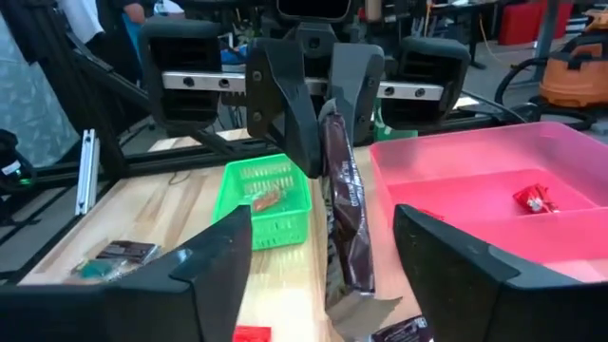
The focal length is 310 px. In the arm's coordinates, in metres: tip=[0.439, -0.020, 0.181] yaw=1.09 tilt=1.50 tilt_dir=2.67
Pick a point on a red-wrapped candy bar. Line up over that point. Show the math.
Red-wrapped candy bar: pixel (533, 199)
Spot straight below the gripper: (331, 221)
Gap right in the picture ≈ 0.237 m
Gap up in the picture ≈ 0.210 m
Picture right, in the arm's axes = (cos(yaw), sin(yaw)) = (cos(1.09), sin(1.09)) = (0.462, 0.887)
Picture up, in the arm's axes = (-sin(yaw), cos(yaw)) = (-0.887, 0.462)
Move = gap right × picture right + gap up × picture up = 0.237 × (0.462, 0.887) + 0.210 × (-0.887, 0.462) = (-0.077, 0.307) m
Goal = tip + move = (0.439, -0.020) + (-0.077, 0.307) = (0.362, 0.287) m
Distance to move = √((-0.077)² + 0.307²) = 0.317 m
Lined up before moving (within 0.02 m)? 0.317 ≥ 0.02, so no
